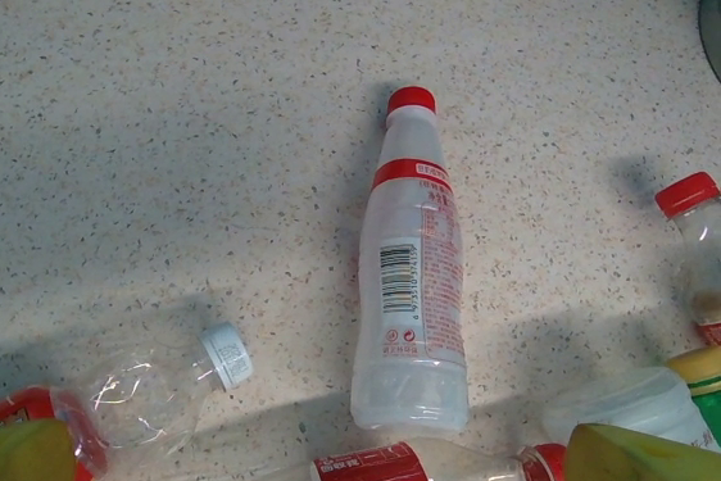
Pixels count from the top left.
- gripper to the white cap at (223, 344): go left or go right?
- left
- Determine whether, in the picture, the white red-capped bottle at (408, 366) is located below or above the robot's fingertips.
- above
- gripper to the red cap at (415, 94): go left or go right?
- right
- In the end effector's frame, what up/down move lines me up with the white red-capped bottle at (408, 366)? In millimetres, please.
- down: 68 mm
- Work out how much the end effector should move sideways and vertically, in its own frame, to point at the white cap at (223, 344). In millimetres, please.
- left: 44 mm / down: 67 mm
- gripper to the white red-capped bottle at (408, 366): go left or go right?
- right
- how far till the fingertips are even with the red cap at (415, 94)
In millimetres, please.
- 255 mm
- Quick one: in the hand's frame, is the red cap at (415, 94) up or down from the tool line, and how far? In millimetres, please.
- up: 28 mm
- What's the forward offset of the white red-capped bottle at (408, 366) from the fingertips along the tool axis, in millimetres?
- 112 mm
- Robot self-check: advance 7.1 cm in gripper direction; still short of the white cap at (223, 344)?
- yes
